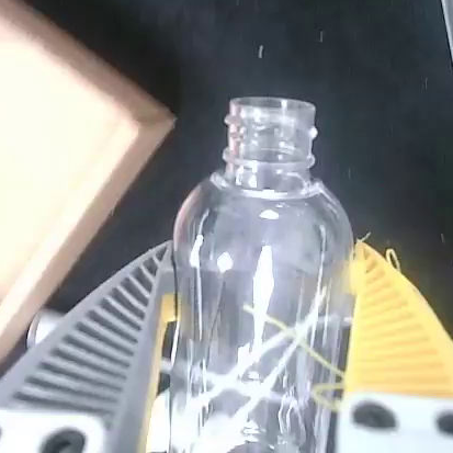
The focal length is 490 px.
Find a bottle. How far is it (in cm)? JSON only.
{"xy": [264, 241], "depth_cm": 11.0}
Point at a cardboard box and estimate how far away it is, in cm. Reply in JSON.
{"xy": [31, 135], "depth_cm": 29.4}
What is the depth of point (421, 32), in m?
0.24
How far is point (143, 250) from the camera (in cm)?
28.4
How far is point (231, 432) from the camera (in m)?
0.12
